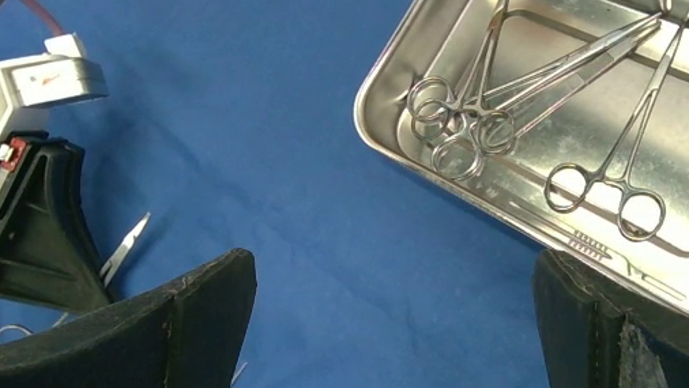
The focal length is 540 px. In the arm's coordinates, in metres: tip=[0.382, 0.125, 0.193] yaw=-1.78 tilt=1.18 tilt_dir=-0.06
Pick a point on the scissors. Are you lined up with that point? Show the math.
Scissors: at (633, 233)
Spot straight below the gripper: (501, 303)
Gap right in the picture: about 0.074 m
Gap up in the picture: about 0.035 m
Picture right, in the arm's axes = (cos(yaw), sin(yaw)) = (cos(-1.78), sin(-1.78)) = (-0.208, -0.978)
Picture up, in the arm's axes = (-sin(yaw), cos(yaw)) = (0.978, -0.208)
Move = gap right * picture right + gap up * picture up = 0.074 * (-0.208, -0.978) + 0.035 * (0.978, -0.208) = (0.019, -0.080) m
Target = tip + move = (0.382, 0.125) + (0.019, -0.080) = (0.401, 0.045) m
Distance to move = sqrt(0.019^2 + (-0.080)^2) = 0.082 m
Lined up (within 0.02 m)? 0.082 >= 0.02, so no
